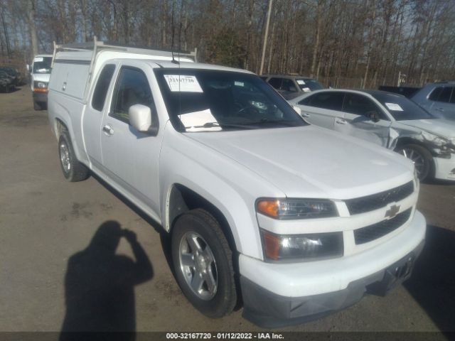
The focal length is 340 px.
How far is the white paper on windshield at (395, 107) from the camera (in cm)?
652.7
